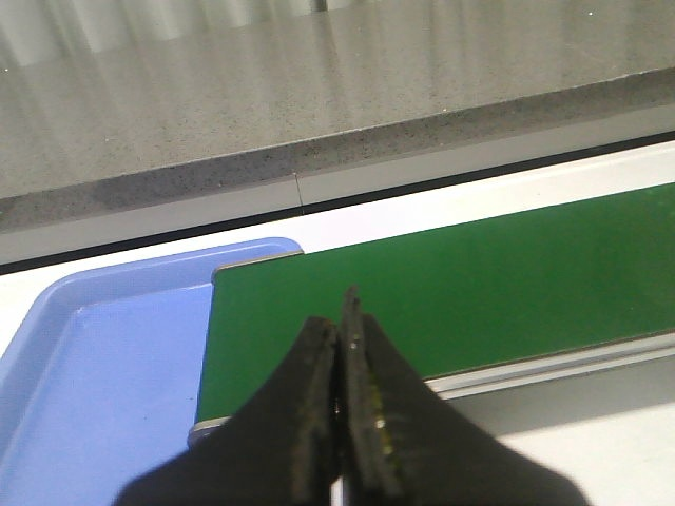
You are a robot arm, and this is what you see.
How far into the scene is pixel (250, 314), counting from the camera? -> 388 mm
Estimate how far from the lens pixel (182, 287) is. -> 532 mm
How far into the scene is pixel (117, 163), counting from the camera? -> 588 mm
Camera-to-pixel (401, 277) range? -> 394 mm
Which lies at a shorter distance from the camera: pixel (14, 307) or pixel (583, 233)? -> pixel (583, 233)
